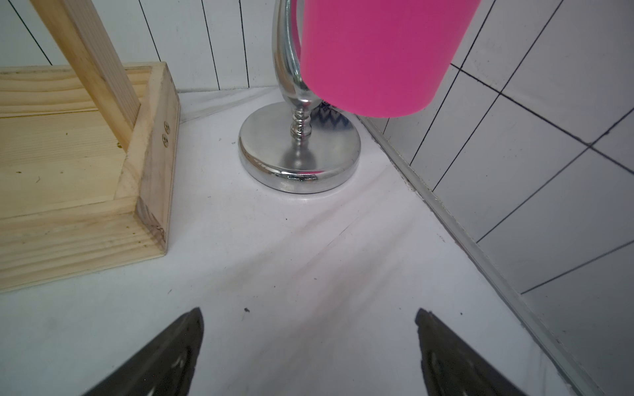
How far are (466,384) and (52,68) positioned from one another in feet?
1.42

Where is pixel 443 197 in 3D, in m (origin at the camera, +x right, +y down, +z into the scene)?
(0.183, 0.000, 0.299)

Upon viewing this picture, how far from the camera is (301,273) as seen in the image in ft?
0.59

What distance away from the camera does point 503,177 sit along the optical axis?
9.17 inches

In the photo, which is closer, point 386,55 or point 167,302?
point 386,55

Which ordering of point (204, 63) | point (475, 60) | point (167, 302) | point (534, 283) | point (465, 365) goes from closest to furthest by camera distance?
point (465, 365) → point (167, 302) → point (534, 283) → point (475, 60) → point (204, 63)

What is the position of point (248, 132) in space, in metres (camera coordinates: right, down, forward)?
(-0.069, -0.072, 0.259)

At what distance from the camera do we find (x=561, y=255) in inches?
7.99

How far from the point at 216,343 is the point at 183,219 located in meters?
0.10

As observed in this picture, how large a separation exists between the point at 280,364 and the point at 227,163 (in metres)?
0.19

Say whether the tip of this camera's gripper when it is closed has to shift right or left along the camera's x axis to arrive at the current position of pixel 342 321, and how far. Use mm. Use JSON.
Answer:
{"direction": "right", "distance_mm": 25}

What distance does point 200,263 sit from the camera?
0.586ft

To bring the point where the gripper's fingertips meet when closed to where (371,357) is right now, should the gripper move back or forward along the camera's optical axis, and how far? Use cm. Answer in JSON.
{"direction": "forward", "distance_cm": 5.3}

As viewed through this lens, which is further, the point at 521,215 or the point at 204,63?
the point at 204,63

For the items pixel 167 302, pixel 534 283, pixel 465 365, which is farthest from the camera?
pixel 534 283

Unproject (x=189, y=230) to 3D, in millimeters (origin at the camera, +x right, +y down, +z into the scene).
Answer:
(-105, 26, 196)

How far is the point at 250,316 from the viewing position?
157 mm

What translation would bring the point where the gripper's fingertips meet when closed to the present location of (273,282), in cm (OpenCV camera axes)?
(-2.7, 1.1, 7.9)

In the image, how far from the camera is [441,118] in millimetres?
293

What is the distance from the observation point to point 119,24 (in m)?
0.30

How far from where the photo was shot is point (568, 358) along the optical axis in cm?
19.4

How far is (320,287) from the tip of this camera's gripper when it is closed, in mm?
81

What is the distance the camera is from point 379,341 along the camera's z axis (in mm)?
155

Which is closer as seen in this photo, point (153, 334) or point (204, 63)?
point (153, 334)

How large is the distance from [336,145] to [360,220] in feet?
0.29

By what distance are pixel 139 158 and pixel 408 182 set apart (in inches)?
10.45

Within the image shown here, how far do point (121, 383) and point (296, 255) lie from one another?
0.447 ft
